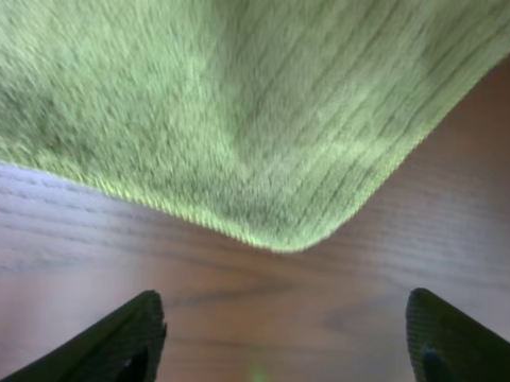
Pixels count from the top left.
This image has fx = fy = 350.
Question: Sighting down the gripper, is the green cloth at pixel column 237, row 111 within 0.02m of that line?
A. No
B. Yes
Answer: A

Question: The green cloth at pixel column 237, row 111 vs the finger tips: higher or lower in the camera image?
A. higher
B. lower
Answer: A

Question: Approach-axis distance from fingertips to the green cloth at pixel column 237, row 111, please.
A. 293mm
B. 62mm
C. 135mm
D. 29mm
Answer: B

